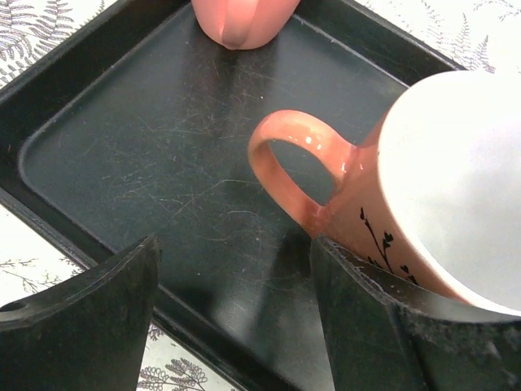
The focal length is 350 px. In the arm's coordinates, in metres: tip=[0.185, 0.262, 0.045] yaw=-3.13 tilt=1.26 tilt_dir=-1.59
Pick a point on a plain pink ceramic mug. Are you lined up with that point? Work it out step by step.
Plain pink ceramic mug: at (241, 24)
Going straight down, the gripper lands at: (226, 262)
Offset right in the picture ≈ 0.001 m
Offset up in the picture ≈ 0.098 m
Picture right, in the arm's axes = (cos(yaw), sin(yaw)) = (cos(-3.13), sin(-3.13)) = (-1.000, -0.012)
Picture up, in the arm's axes = (-sin(yaw), cos(yaw)) = (0.012, -1.000)
Move = offset right * picture right + offset up * picture up = 0.001 * (-1.000, -0.012) + 0.098 * (0.012, -1.000) = (0.000, -0.098) m
Goal = tip + move = (0.185, 0.262) + (0.000, -0.098) = (0.185, 0.164) m
Length of the move = sqrt(0.000^2 + (-0.098)^2) = 0.098 m
Lined up (within 0.02 m)? 0.098 >= 0.02, so no
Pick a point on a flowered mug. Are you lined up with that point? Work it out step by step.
Flowered mug: at (473, 254)
Going straight down, the gripper lands at: (226, 262)
Offset right in the picture ≈ 0.095 m
Offset up in the picture ≈ -0.007 m (measured parallel to the ground, though from here the point appears above the landing spot)
Picture right, in the arm's axes = (cos(yaw), sin(yaw)) = (cos(-3.13), sin(-3.13)) = (-1.000, -0.012)
Picture up, in the arm's axes = (-sin(yaw), cos(yaw)) = (0.012, -1.000)
Move = offset right * picture right + offset up * picture up = 0.095 * (-1.000, -0.012) + (-0.007) * (0.012, -1.000) = (-0.095, 0.006) m
Goal = tip + move = (0.185, 0.262) + (-0.095, 0.006) = (0.090, 0.268) m
Length of the move = sqrt((-0.095)^2 + 0.006^2) = 0.095 m
Lined up (within 0.02 m)? 0.095 >= 0.02, so no
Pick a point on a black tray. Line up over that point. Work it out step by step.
Black tray: at (107, 142)
Going straight down, the gripper lands at: (226, 262)
Offset right in the picture ≈ -0.069 m
Offset up in the picture ≈ 0.068 m
Picture right, in the arm's axes = (cos(yaw), sin(yaw)) = (cos(-3.13), sin(-3.13)) = (-1.000, -0.012)
Picture up, in the arm's axes = (-sin(yaw), cos(yaw)) = (0.012, -1.000)
Move = offset right * picture right + offset up * picture up = -0.069 * (-1.000, -0.012) + 0.068 * (0.012, -1.000) = (0.070, -0.067) m
Goal = tip + move = (0.185, 0.262) + (0.070, -0.067) = (0.255, 0.195) m
Length of the move = sqrt(0.070^2 + (-0.067)^2) = 0.097 m
Lined up before the move (within 0.02 m)? 0.097 >= 0.02, so no
